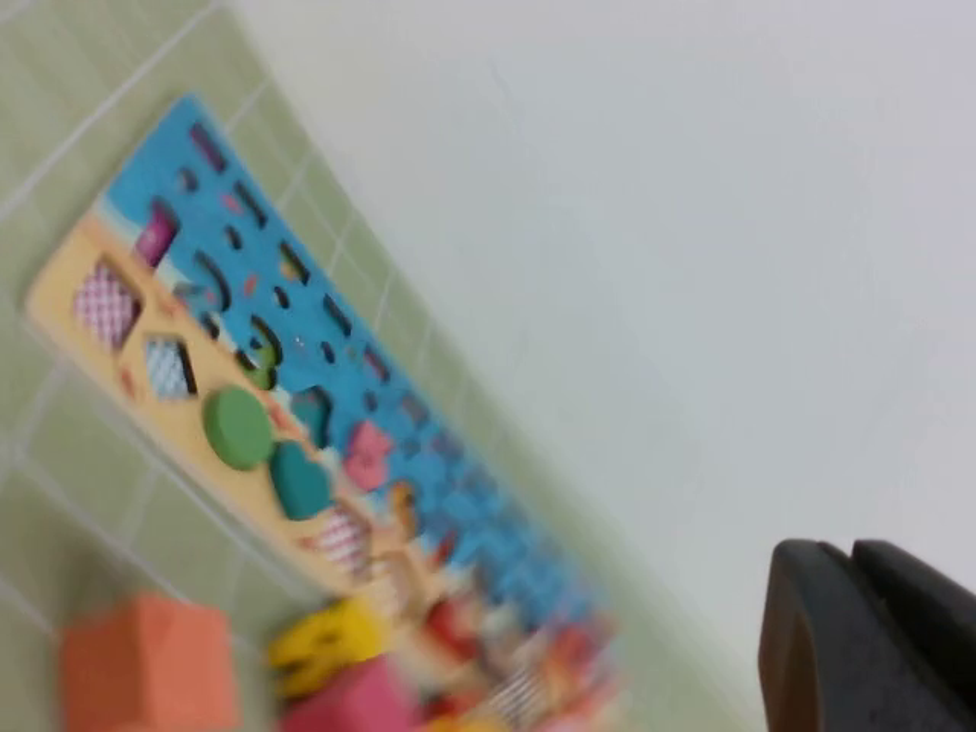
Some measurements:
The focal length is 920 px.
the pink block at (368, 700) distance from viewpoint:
0.341 m
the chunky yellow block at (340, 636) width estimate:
0.023 m
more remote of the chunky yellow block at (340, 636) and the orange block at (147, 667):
the chunky yellow block
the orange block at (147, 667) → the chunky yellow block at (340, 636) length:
0.130 m
